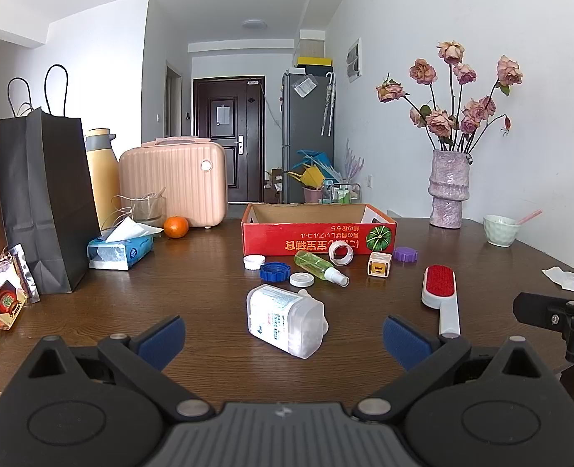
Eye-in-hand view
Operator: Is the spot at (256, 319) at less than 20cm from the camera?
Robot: no
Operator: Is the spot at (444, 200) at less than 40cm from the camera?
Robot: no
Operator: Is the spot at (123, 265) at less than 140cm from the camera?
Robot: yes
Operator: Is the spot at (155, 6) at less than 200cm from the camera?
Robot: no
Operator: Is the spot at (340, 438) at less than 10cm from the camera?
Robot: yes
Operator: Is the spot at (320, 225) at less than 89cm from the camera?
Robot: yes
